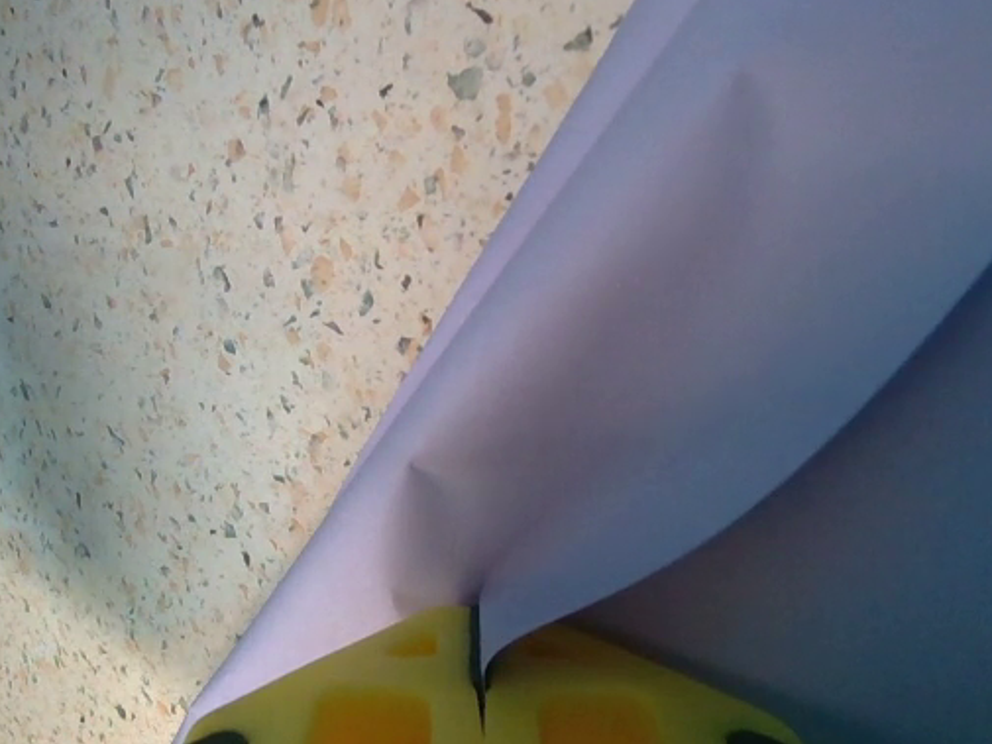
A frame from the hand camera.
### Align with the paper at <727, 317>: left or right?
The paper at <727, 317> is positioned to the gripper's right.

### In the hand cam, gripper up or down to aim squarely at the paper at <727, 317>?
For pointing at the paper at <727, 317>, the required shift in the wrist image is up.

